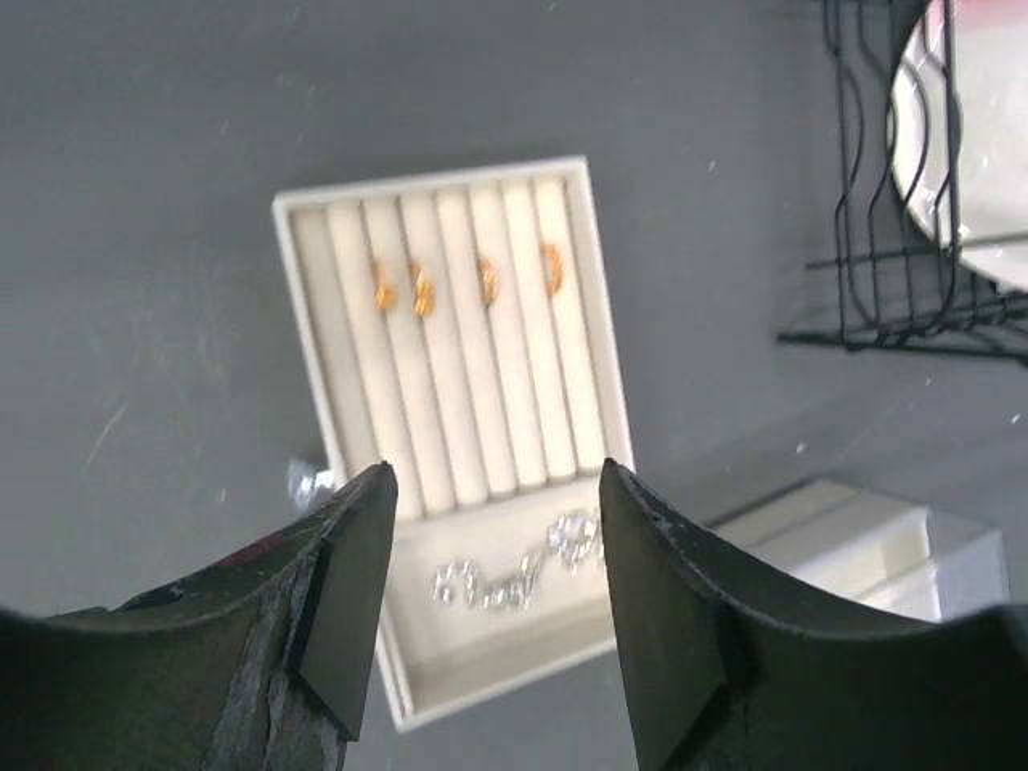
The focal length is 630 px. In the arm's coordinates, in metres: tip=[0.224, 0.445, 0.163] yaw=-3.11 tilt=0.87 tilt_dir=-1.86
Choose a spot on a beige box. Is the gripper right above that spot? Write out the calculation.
Beige box: pixel (444, 240)
Where the gripper would land: (395, 419)
Error right in the picture ≈ 0.020 m
Error up in the picture ≈ 0.077 m
Picture right, in the arm's axes = (cos(yaw), sin(yaw)) = (cos(-3.11), sin(-3.11)) = (-1.000, -0.032)
Picture up, in the arm's axes = (-sin(yaw), cos(yaw)) = (0.032, -1.000)
Move = error right * picture right + error up * picture up = 0.020 * (-1.000, -0.032) + 0.077 * (0.032, -1.000) = (-0.018, -0.078) m
Goal = tip + move = (0.224, 0.445) + (-0.018, -0.078) = (0.206, 0.367) m
Distance to move = sqrt((-0.018)^2 + (-0.078)^2) = 0.080 m
Lined up (within 0.02 m)? 0.080 >= 0.02, so no
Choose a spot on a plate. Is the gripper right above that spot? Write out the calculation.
Plate: pixel (990, 28)
Where the gripper would land: (395, 419)
Error right in the picture ≈ 0.308 m
Error up in the picture ≈ 0.203 m
Picture right, in the arm's axes = (cos(yaw), sin(yaw)) = (cos(-3.11), sin(-3.11)) = (-1.000, -0.032)
Picture up, in the arm's axes = (-sin(yaw), cos(yaw)) = (0.032, -1.000)
Move = error right * picture right + error up * picture up = 0.308 * (-1.000, -0.032) + 0.203 * (0.032, -1.000) = (-0.302, -0.213) m
Goal = tip + move = (0.224, 0.445) + (-0.302, -0.213) = (-0.078, 0.232) m
Distance to move = sqrt((-0.302)^2 + (-0.213)^2) = 0.370 m
Lined up (within 0.02 m)? 0.370 >= 0.02, so no
